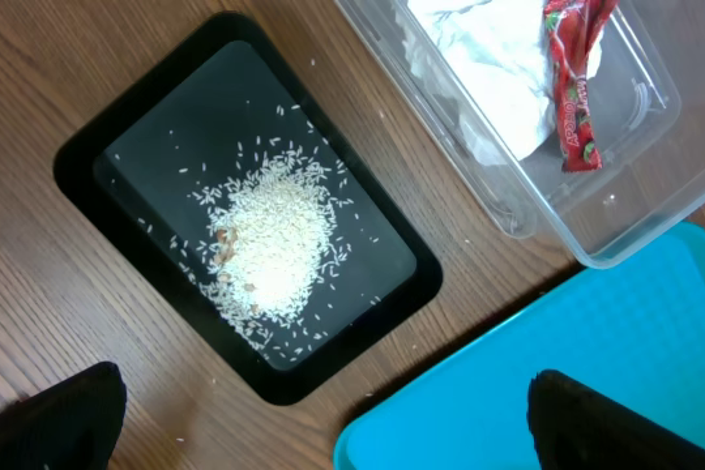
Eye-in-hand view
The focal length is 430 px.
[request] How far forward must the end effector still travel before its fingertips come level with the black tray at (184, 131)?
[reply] 0.276 m
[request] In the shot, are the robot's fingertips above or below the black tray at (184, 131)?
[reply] below
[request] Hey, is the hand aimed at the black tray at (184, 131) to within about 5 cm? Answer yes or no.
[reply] no
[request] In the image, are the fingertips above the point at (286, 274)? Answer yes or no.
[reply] no
